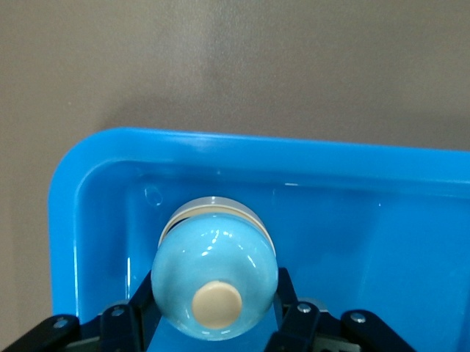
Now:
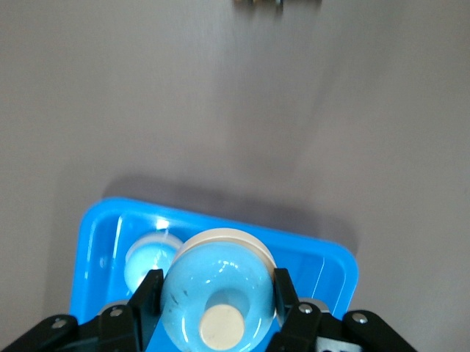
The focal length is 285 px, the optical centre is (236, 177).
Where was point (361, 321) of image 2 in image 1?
on the gripper
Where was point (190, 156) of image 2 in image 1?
[251, 39]
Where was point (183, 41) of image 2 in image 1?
out of view
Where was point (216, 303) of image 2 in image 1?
moved
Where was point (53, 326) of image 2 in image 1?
on the gripper
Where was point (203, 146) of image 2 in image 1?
[274, 14]
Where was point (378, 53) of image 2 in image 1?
out of view
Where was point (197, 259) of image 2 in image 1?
moved
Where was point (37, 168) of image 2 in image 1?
out of view
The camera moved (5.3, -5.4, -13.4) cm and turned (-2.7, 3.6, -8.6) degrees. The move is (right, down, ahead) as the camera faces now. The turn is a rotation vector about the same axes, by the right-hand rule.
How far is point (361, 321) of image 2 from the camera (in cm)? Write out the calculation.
Same point in image 1: it moves with the camera, so can't triangulate
Depth by eye ≈ 10.1 cm
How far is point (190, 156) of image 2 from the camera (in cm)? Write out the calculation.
Same point in image 1: (251, 39)
Lens distortion: small
Without the rotation = (251, 39) rotated by (2.7, -3.6, 8.6) degrees = (255, 25)
Disparity in y = 25 − 156 = -131 px
Pixels from centre = 25 − 177 = -152 px
Depth = (focal length × move down − pixels from centre × move ahead) ÷ disparity = (285 × (-5.4) − (-152) × (-13.4)) ÷ (-131) = (-1539 − 2036.8) ÷ (-131) = -3575.8 ÷ (-131) = 27.3 cm
